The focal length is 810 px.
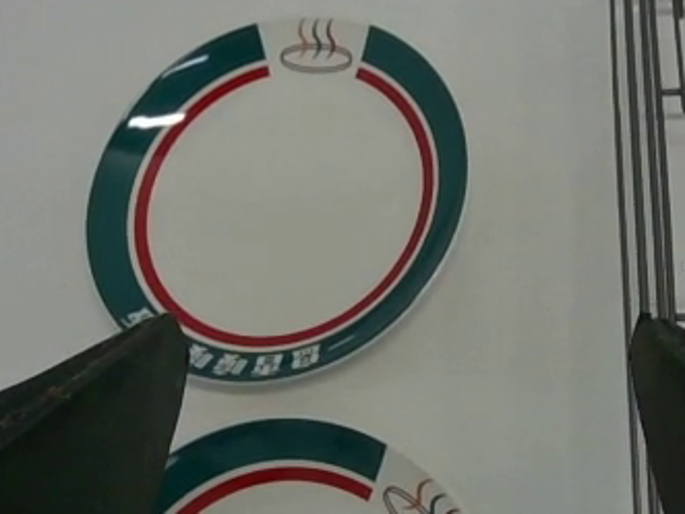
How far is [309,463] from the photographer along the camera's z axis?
1.183 ft

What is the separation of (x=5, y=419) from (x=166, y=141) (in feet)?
1.197

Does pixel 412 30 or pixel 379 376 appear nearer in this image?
pixel 379 376

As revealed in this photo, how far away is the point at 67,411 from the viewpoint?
10.6 cm

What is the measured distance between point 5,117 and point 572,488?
0.384 m

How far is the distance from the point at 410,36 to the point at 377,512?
24.6 cm

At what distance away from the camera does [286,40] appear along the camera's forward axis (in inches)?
17.72

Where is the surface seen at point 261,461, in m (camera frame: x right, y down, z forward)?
(-0.035, 0.090, 0.368)

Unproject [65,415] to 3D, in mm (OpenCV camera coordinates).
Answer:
(-34, 20, 105)

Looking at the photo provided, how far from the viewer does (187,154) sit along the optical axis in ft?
1.461

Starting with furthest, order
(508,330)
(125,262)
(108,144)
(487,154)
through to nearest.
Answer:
(108,144)
(125,262)
(487,154)
(508,330)

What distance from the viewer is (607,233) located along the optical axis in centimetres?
36.3

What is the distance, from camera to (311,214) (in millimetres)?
410

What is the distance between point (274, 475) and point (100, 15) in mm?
307

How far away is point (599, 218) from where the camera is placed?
36.6 centimetres

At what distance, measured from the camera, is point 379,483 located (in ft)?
1.135

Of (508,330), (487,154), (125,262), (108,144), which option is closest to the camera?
(508,330)

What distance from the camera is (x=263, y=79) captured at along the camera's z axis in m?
0.449

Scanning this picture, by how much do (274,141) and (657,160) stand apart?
0.195 m

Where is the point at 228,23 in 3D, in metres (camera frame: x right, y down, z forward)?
(-0.065, -0.135, 0.477)

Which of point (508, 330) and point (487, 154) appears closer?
point (508, 330)

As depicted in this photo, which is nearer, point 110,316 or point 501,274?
point 501,274

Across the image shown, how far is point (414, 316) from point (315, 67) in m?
0.152
